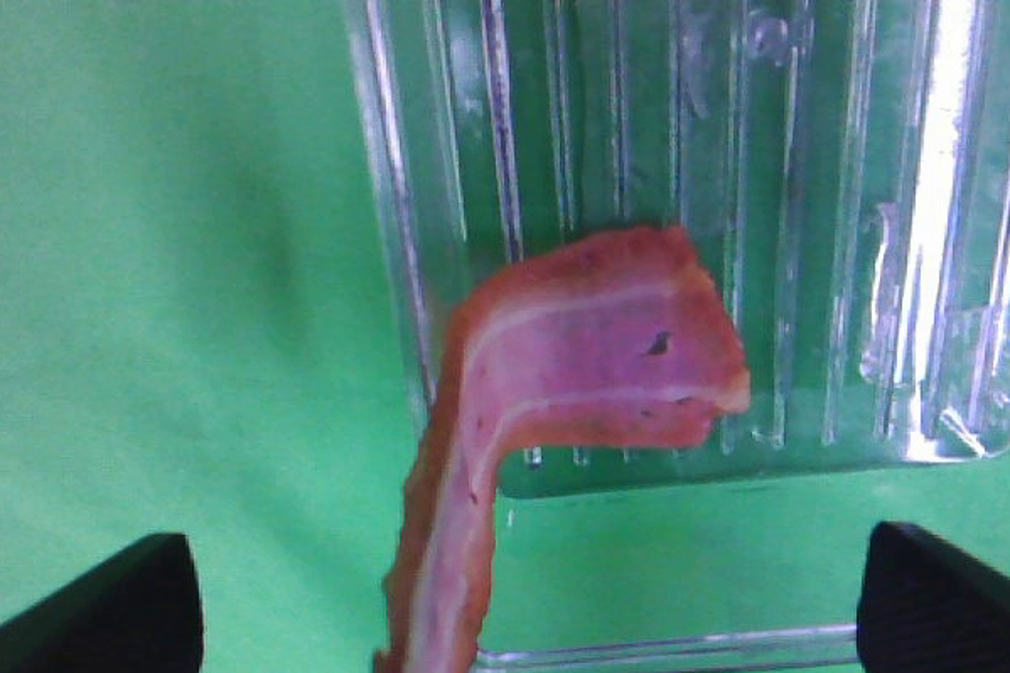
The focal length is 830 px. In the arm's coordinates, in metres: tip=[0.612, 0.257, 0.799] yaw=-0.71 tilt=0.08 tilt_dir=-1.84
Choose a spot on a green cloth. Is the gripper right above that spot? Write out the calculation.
Green cloth: pixel (198, 363)
Going straight down, the gripper lands at: (516, 409)
Gap right in the picture ~ -0.066 m
Gap up in the picture ~ 0.006 m
Picture right, in the arm's axes = (cos(yaw), sin(yaw)) = (cos(-0.71), sin(-0.71)) = (0.758, -0.652)
Picture up, in the arm's axes = (-sin(yaw), cos(yaw)) = (0.652, 0.758)
Move = gap right * picture right + gap up * picture up = -0.066 * (0.758, -0.652) + 0.006 * (0.652, 0.758) = (-0.046, 0.048) m
New position = tip + move = (0.612, 0.257) + (-0.046, 0.048) = (0.566, 0.305) m
Distance to move = sqrt((-0.046)**2 + 0.048**2) = 0.066 m
Lined up (within 0.02 m)? 0.066 >= 0.02, so no
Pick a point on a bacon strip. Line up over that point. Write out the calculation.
Bacon strip: pixel (602, 341)
Going straight down, the gripper lands at: (516, 409)
Gap right in the picture ~ 0.018 m
Gap up in the picture ~ 0.013 m
Picture right, in the arm's axes = (cos(yaw), sin(yaw)) = (cos(-0.71), sin(-0.71)) = (0.758, -0.652)
Picture up, in the arm's axes = (-sin(yaw), cos(yaw)) = (0.652, 0.758)
Move = gap right * picture right + gap up * picture up = 0.018 * (0.758, -0.652) + 0.013 * (0.652, 0.758) = (0.022, -0.002) m
New position = tip + move = (0.612, 0.257) + (0.022, -0.002) = (0.634, 0.255) m
Distance to move = sqrt(0.022**2 + (-0.002)**2) = 0.022 m
Lined up before the move (within 0.02 m)? 0.022 >= 0.02, so no
